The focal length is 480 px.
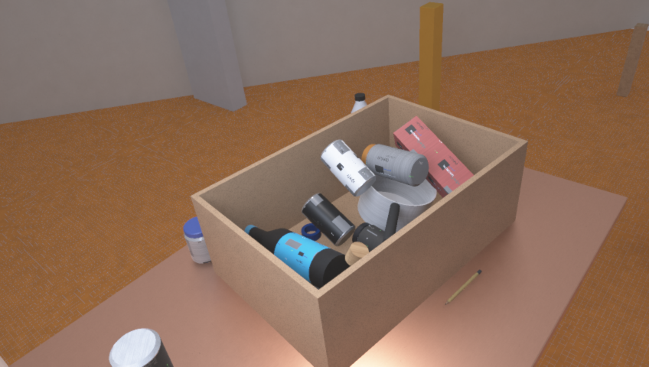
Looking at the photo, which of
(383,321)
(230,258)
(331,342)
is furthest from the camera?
(230,258)

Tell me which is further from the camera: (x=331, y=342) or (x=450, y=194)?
(x=450, y=194)

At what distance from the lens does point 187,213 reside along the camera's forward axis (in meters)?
2.783

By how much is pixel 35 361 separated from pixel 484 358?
86.5cm

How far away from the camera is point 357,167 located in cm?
104.1

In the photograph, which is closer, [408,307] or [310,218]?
[408,307]

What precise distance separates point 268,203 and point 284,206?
0.052 m

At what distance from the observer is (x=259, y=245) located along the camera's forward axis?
83.8 cm

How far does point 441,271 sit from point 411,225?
199mm

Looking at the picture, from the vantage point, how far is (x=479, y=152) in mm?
1124

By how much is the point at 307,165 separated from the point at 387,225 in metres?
0.292

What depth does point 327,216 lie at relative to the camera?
110.3 centimetres

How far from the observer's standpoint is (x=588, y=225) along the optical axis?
1113 millimetres

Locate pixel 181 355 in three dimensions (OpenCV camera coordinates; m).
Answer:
(-0.277, 0.333, 0.930)

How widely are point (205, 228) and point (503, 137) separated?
26.50 inches

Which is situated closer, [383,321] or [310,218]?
[383,321]

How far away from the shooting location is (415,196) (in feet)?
3.964

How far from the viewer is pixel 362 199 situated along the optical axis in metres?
1.133

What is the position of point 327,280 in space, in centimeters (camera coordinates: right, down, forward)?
(0.6, 17.4, 85.8)

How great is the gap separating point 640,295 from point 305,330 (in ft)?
5.886

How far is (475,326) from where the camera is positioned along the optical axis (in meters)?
0.917

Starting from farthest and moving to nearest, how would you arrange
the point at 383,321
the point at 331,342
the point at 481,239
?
1. the point at 481,239
2. the point at 383,321
3. the point at 331,342

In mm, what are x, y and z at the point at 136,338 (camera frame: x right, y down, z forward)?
(-201, 165, 512)
